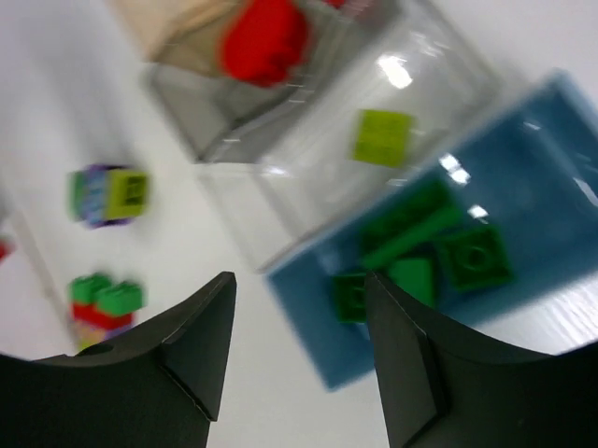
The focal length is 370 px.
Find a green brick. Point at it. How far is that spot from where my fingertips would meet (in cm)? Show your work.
Where the fingertips would meet: pixel (298, 281), depth ≈ 14.9 cm
Green brick: pixel (474, 259), depth ≈ 20.2 cm
Forward = object depth − fingertip depth = 20.2 − 14.9 = 5.3 cm
Right of the fingertips ≈ 9.6 cm
Down from the fingertips ≈ -0.5 cm
Total distance = √(forward² + right² + down²) = √(5.3² + 9.6² + (-0.5)²) = 11.0 cm
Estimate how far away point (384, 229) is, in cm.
22.7
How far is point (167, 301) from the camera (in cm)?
35.5
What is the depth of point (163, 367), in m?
0.073
